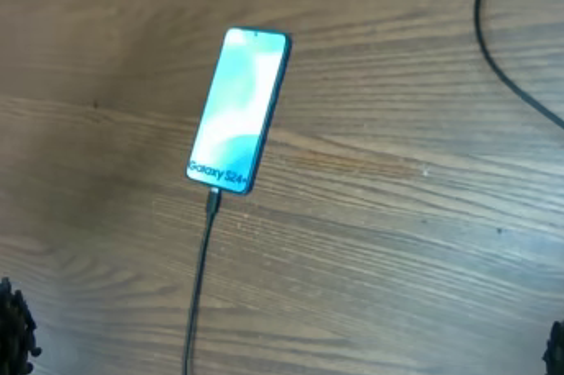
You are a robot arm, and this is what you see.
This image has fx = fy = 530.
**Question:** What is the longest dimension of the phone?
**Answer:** About 0.160m

